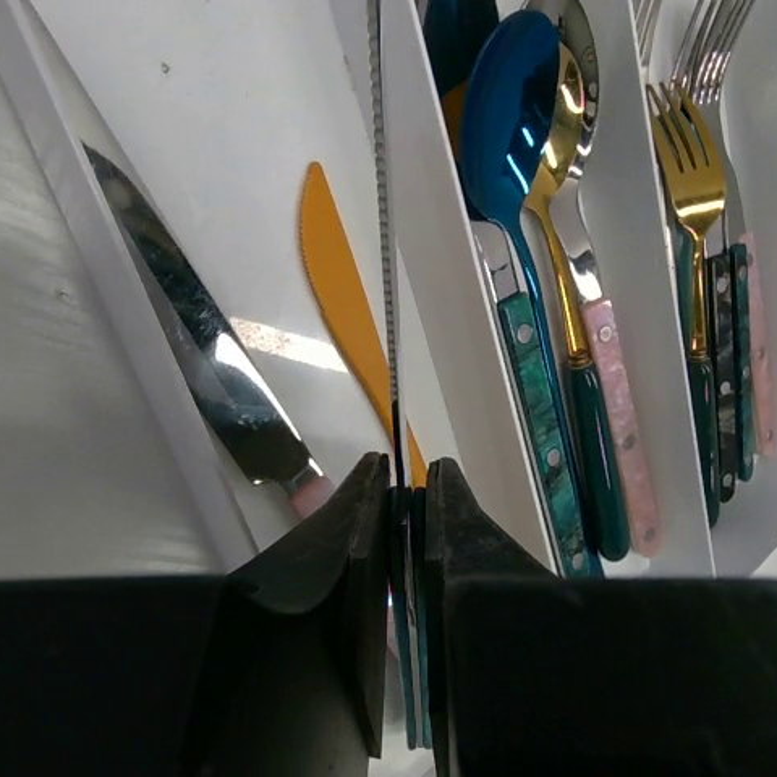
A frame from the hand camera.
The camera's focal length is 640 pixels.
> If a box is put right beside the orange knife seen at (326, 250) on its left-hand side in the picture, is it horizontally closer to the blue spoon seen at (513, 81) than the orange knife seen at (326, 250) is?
no
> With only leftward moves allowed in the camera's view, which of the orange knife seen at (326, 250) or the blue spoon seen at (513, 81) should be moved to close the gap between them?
the blue spoon
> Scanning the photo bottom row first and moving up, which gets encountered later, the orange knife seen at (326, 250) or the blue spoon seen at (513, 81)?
the blue spoon
